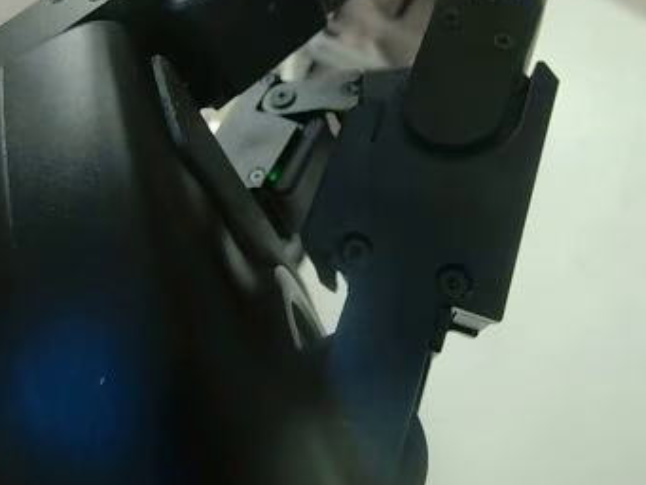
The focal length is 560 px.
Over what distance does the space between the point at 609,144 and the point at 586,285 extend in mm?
73

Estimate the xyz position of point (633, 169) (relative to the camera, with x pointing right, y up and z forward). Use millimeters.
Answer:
(146, 34, 261)

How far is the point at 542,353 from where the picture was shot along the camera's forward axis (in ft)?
0.972

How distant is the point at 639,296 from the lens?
0.239 metres

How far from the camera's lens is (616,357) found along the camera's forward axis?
244 mm

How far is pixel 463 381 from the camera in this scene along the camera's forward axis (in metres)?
0.363

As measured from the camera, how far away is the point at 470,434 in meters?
0.338

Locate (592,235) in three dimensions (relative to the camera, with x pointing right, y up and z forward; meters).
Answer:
(0.134, 0.004, 0.280)

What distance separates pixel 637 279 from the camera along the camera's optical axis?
24.3 centimetres

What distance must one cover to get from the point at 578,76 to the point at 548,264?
11.2 cm

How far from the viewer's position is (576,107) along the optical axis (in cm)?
31.5

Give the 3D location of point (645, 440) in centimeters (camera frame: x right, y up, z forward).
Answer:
(12.1, -7.3, 22.0)

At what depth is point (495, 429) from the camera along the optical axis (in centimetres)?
31.6

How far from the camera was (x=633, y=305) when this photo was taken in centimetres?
24.2
